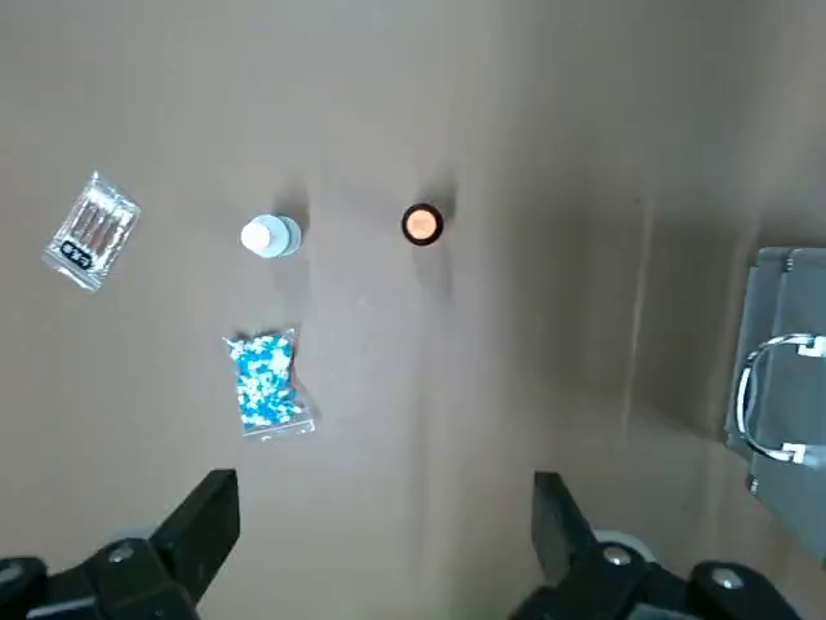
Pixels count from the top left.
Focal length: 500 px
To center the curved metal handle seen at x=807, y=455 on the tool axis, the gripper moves 34 centimetres to the right and 10 centimetres down.
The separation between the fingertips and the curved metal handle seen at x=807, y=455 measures 43 centimetres.
